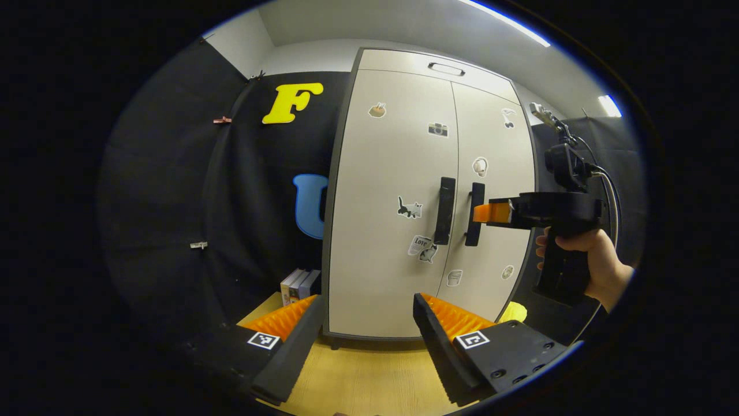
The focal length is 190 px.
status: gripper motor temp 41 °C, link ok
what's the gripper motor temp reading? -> The gripper motor temp is 41 °C.
camera to the pale double-door shoe cabinet @ column 404, row 173 distance pls
Give it in cm. -> 36.4
Point column 295, row 94 closer than point column 465, row 103? -> no
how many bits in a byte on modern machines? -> 8 bits
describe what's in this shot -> A wrist or gripper camera view of a pale two-door cabinet with stickers and black handles, with a hand on the right holding another gripper against one of the handles.
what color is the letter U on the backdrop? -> blue
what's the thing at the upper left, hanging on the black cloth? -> It's a yellow letter F.
Let me check the distance from the pale double-door shoe cabinet @ column 404, row 173 to point column 392, row 335. Give it in cm. -> 47.7
